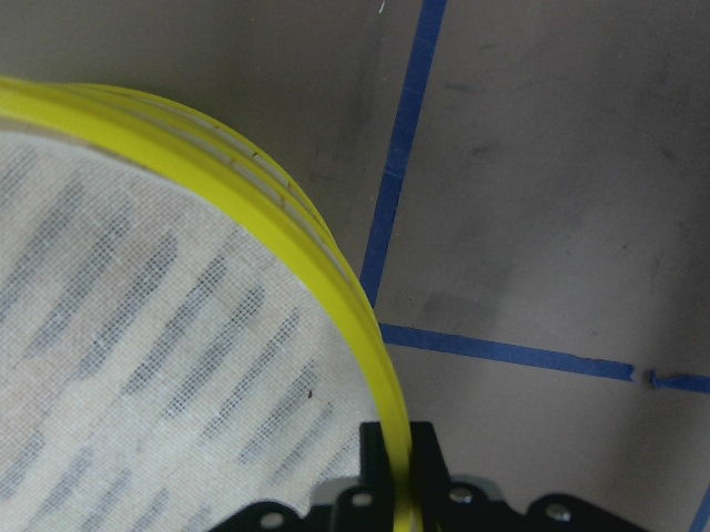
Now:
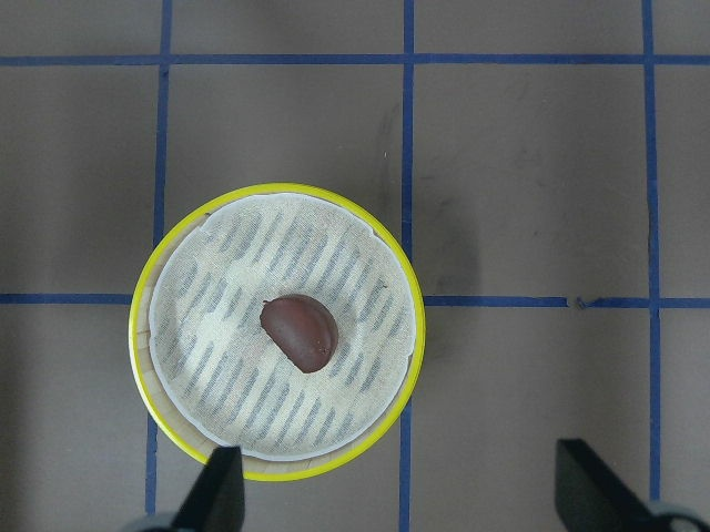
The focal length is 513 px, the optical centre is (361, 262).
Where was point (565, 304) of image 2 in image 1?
[628, 376]
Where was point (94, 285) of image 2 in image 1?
out of view
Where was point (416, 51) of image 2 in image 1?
out of view
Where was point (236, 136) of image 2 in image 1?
out of view
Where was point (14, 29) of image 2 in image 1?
out of view
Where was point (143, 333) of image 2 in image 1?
out of view
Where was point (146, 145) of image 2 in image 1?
out of view
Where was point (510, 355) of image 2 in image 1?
[514, 443]
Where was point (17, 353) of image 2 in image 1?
out of view
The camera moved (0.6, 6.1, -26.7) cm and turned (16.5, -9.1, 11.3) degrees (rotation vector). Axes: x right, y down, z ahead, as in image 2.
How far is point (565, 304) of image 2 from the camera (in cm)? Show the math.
Match in image 1: (628, 376)
Lens distortion: small
With the camera's turn undone = (628, 376) rotated by (-16.5, 9.1, -11.3) degrees = (817, 490)
Shift in x = 817 - 565 = 252 px
Pixels from centre = 817 - 361 = 456 px
Depth = (focal length · move right - pixels from centre · move ahead) / shift = (513 · 0.6 - 456 · (-26.7)) / 252 = (307.8 - (-12175.2)) / 252 = 12483 / 252 = 49.5 cm
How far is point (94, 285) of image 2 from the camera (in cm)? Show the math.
Match in image 1: out of view, so can't triangulate
Depth ≈ 50.5 cm
